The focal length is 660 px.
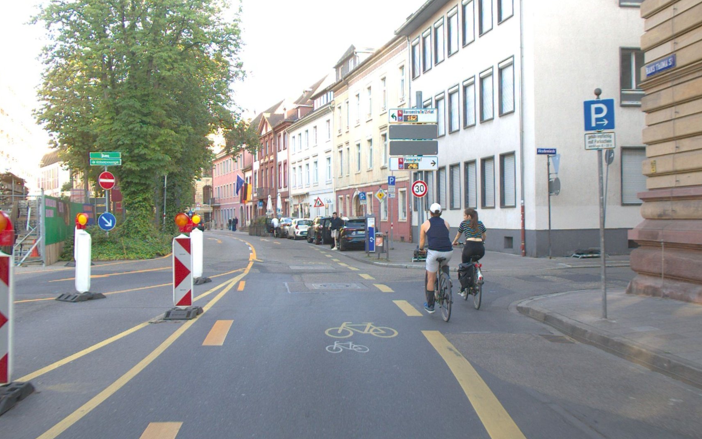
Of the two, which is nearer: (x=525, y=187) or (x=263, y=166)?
(x=525, y=187)

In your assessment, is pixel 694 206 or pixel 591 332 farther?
pixel 694 206

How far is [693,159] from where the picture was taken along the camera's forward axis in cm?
1046

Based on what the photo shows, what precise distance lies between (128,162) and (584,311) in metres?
19.3

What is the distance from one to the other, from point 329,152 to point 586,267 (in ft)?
125

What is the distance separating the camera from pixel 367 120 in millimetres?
45577

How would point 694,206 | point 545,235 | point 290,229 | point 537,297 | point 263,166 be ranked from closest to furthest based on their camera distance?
point 694,206 < point 537,297 < point 545,235 < point 290,229 < point 263,166

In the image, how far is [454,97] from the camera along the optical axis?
31491mm

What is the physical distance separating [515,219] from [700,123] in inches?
594

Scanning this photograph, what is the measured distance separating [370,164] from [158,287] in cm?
3210

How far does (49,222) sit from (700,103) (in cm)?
1800

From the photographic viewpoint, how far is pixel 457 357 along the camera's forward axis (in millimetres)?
7466

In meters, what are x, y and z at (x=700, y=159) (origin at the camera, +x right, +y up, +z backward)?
(5.47, 0.89, -10.33)

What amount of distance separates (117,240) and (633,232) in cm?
1782

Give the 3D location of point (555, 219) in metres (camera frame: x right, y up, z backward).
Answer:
(7.33, 0.00, -23.79)

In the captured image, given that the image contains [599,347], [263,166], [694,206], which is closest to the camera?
[599,347]

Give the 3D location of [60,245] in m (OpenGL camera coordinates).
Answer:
(-10.04, -0.86, -23.12)

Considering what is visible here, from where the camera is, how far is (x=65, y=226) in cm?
2480

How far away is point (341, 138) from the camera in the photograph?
52.6 meters

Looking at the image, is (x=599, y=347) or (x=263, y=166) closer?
(x=599, y=347)

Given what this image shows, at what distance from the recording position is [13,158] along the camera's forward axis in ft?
233

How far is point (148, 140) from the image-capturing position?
24733 mm

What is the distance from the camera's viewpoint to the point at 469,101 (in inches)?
1171
